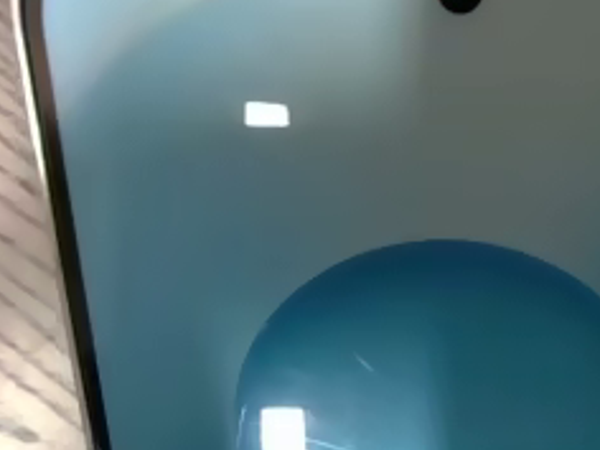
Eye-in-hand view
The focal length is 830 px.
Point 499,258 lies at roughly 2.8 inches from the camera.
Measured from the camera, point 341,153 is 2.8 inches away.
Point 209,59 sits 2.8 inches from the camera.
